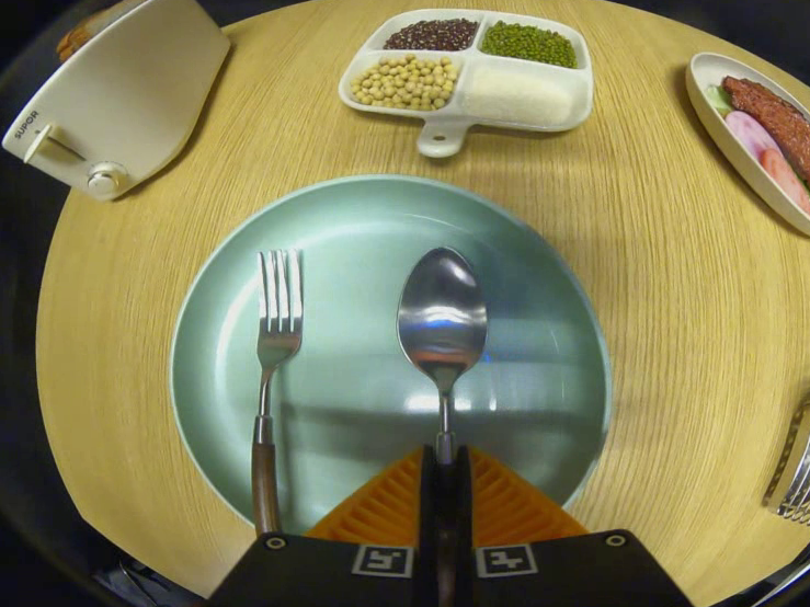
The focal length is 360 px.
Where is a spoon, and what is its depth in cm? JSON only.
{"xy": [441, 321], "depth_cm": 15.1}
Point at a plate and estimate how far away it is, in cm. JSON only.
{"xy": [363, 222], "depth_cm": 17.1}
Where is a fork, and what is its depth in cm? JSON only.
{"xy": [280, 263], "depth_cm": 17.1}
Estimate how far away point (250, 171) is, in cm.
19.9
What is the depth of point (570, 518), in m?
0.08
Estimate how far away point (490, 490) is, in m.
0.10
